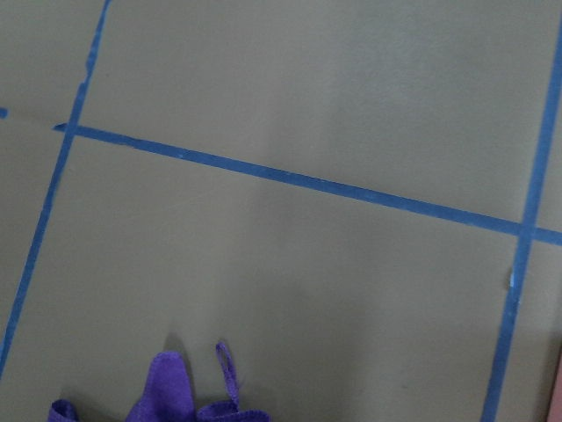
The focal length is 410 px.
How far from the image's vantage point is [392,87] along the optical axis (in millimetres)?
337

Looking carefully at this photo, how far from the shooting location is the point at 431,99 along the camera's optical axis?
0.33 metres

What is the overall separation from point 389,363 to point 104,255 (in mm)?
257

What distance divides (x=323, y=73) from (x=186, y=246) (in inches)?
7.45

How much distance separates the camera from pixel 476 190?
0.32m

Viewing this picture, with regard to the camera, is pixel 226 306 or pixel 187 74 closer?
pixel 226 306

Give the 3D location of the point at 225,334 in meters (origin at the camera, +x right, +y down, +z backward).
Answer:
(-0.047, 0.104, -0.337)

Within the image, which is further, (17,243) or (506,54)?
(17,243)

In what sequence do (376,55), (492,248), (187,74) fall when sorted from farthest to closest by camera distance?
(187,74) → (376,55) → (492,248)

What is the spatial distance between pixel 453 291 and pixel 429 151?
0.11 metres

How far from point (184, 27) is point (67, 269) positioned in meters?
0.24

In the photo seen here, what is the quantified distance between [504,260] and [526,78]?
14.6 cm

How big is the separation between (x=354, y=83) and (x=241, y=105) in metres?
0.10

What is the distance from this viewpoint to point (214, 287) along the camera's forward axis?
342mm

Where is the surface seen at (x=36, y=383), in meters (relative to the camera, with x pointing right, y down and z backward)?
(-0.216, 0.153, -0.356)

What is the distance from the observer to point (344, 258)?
0.33 meters

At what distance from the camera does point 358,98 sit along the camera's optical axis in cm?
34.1

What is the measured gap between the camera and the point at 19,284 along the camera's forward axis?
0.37 m

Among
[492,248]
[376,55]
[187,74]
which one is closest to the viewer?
[492,248]

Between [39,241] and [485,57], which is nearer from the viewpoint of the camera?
[485,57]

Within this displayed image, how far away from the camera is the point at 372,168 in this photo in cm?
33.3

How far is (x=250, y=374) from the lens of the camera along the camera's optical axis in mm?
331

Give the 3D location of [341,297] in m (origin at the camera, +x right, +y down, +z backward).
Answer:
(0.047, 0.071, -0.326)
